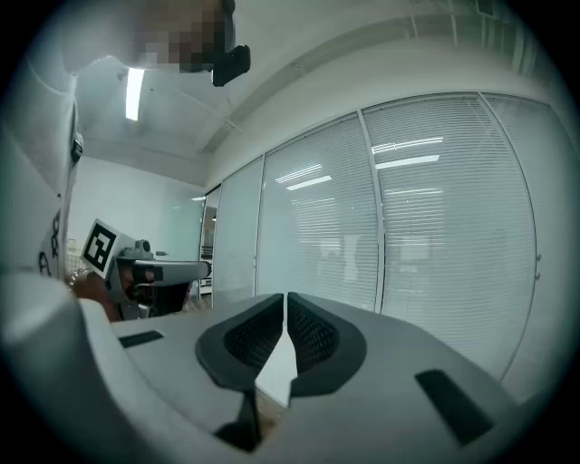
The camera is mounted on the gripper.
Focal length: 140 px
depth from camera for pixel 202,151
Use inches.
Approximately 103.3 inches.
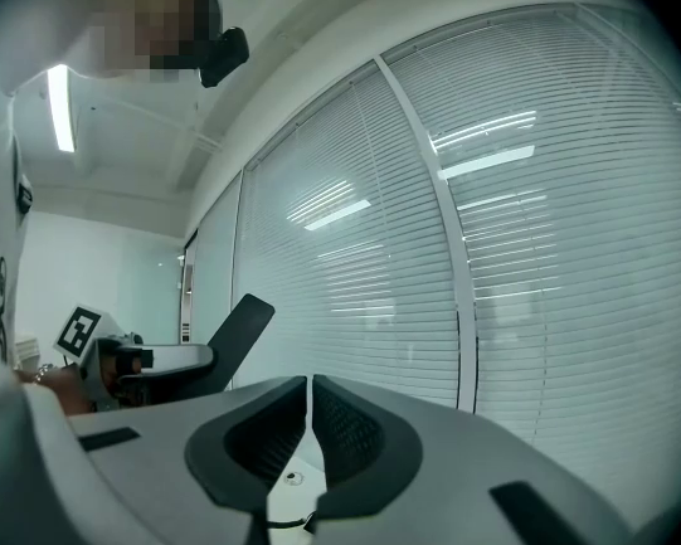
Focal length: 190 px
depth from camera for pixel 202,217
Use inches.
Approximately 67.0 inches.
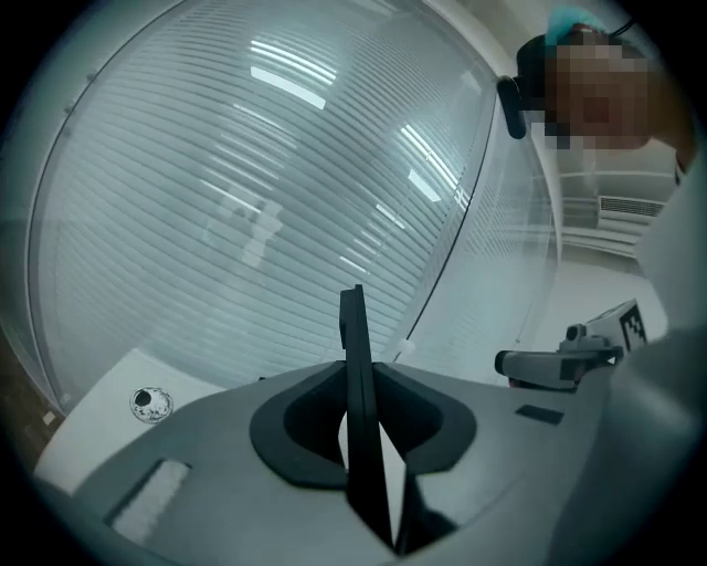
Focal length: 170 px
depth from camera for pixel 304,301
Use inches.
Approximately 11.6 inches.
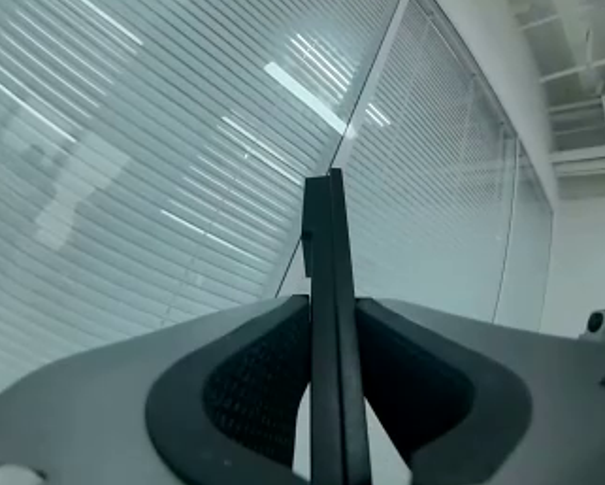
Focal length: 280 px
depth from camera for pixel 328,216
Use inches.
Approximately 4.9 inches.
